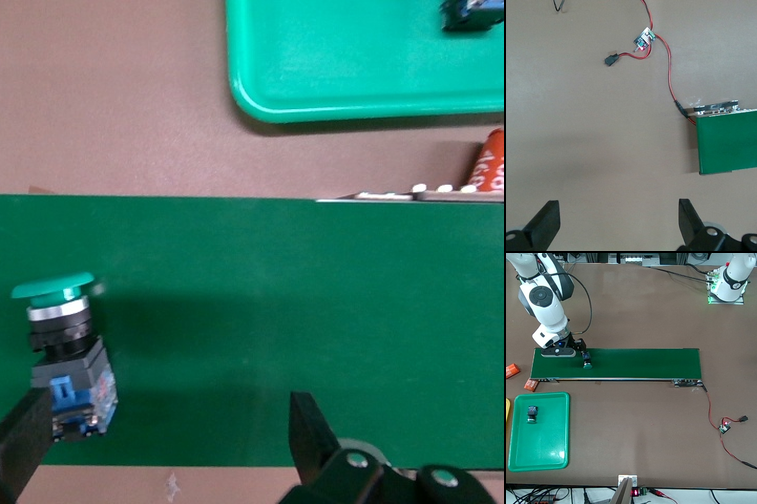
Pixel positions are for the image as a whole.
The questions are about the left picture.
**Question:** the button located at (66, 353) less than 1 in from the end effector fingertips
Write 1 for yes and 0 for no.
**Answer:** 0

